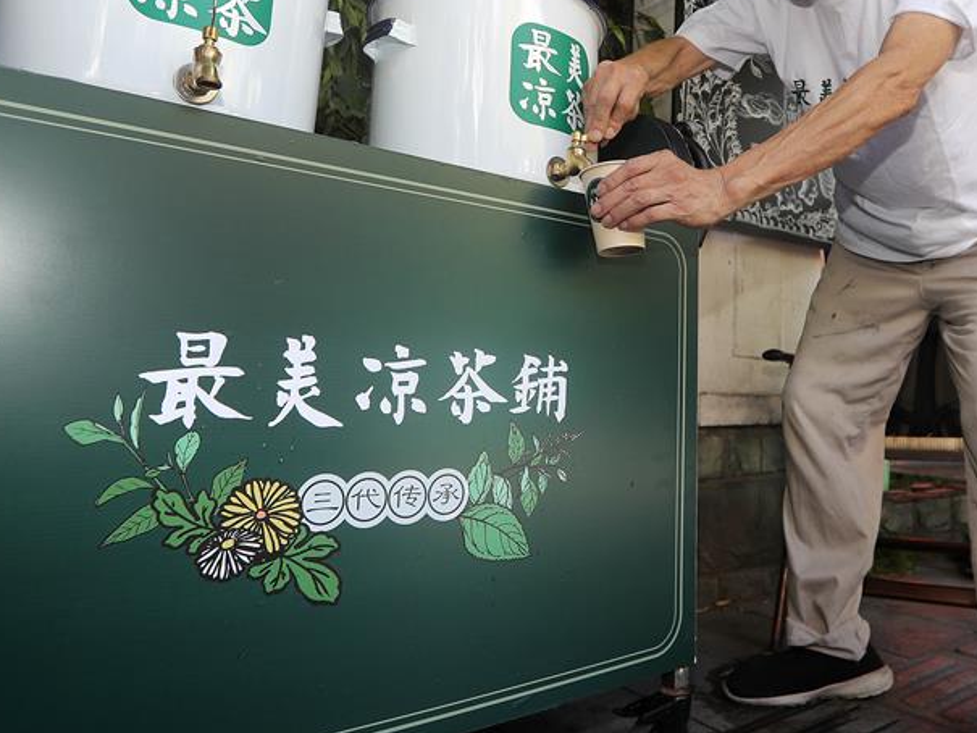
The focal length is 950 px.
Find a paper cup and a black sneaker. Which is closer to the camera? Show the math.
Paper cup: pixel (601, 233), depth: about 112.5 cm
Black sneaker: pixel (805, 677), depth: about 152.8 cm
Compare the depths: 112.5 < 152.8
Answer: paper cup
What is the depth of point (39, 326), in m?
0.801
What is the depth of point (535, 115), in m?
1.187
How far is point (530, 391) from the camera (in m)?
1.092
